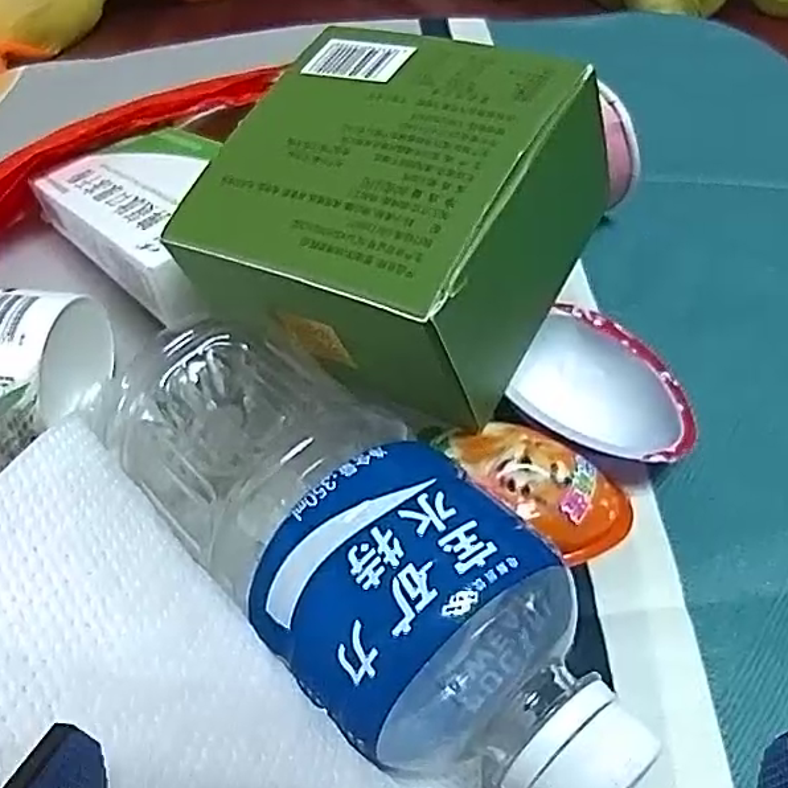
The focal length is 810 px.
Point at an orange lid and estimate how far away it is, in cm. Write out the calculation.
Position in the image: (544, 495)
Edges: (483, 428), (615, 545)
Apparent span = √((615 − 483)² + (545 − 428)²) = 176 px
True span ≈ 4.9 cm
Distance from the camera = focal length × true span / apparent span = 810 × 4.9 / 176 = 22.6 cm
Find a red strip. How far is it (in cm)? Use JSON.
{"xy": [33, 171], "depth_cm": 31.6}
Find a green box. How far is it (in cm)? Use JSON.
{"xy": [397, 209], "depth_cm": 19.7}
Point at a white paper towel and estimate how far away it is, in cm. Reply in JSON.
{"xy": [172, 750], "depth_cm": 12.8}
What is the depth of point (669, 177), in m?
0.35
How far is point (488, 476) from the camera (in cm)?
21.4
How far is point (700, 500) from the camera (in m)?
0.23
